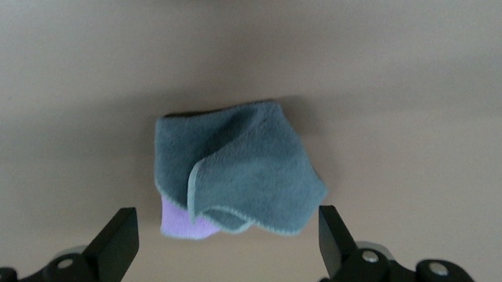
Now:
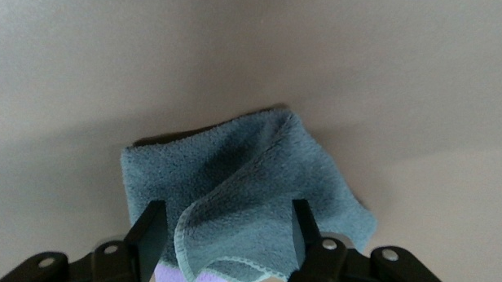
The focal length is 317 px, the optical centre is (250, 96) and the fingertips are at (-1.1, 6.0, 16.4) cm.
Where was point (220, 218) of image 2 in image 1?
[222, 168]
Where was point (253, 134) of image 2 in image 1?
[249, 116]
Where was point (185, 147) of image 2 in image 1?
[202, 120]
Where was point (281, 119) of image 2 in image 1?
[269, 107]
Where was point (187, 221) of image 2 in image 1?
[199, 168]
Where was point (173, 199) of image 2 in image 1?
[189, 155]
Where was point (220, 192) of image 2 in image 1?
[223, 152]
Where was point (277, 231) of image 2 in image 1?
[258, 185]
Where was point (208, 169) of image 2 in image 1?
[216, 136]
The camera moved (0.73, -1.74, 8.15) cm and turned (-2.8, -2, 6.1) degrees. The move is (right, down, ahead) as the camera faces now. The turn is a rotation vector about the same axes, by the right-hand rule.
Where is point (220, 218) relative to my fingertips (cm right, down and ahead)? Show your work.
Match in image 1: (222, 168)
Lens distortion: small
Corrected for the turn = (222, 168) rotated by (2.8, 2, -6.1) degrees = (240, 154)
Disparity in y = 154 − 218 = -64 px
Pixels from centre = 154 − 96 = 58 px
Depth = (focal length × move down − pixels from centre × move ahead) ÷ disparity = (317 × (-1.74) − 58 × 8.15) ÷ (-64) = (-551.58 − 472.7) ÷ (-64) = -1024.28 ÷ (-64) = 16.0 cm
Right of the camera = (x − centre x) × depth ÷ focal length = (220 − 250) × 16.0 ÷ 317 = -1.5 cm
Down from the camera = (y − centre y) × depth ÷ focal length = (218 − 96) × 16.0 ÷ 317 = 6.2 cm
From the fingertips = (right, down, depth) − fingertips = (-1.5, 6.2, 16.0) − (-1.1, 6.0, 16.4) = (-0.4, 0.2, -0.4) cm
Between the fingers? yes
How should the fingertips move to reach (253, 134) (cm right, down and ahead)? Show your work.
Match in image 1: (249, 116)
Lens distortion: small
Corrected for the turn = (249, 116) rotated by (2.8, 2, -6.1) degrees = (261, 100)
Disparity in y = 100 − 134 = -34 px
Pixels from centre = 100 − 96 = 4 px
Depth = (focal length × move down − pixels from centre × move ahead) ÷ disparity = (317 × (-1.74) − 4 × 8.15) ÷ (-34) = (-551.58 − 32.6) ÷ (-34) = -584.18 ÷ (-34) = 17.2 cm
Right of the camera = (x − centre x) × depth ÷ focal length = (253 − 250) × 17.2 ÷ 317 = 0.2 cm
Down from the camera = (y − centre y) × depth ÷ focal length = (134 − 96) × 17.2 ÷ 317 = 2.1 cm
From the fingertips = (right, down, depth) − fingertips = (0.2, 2.1, 17.2) − (-1.1, 6.0, 16.4) = (1.3, -3.9, 0.8) cm
Between the fingers? no
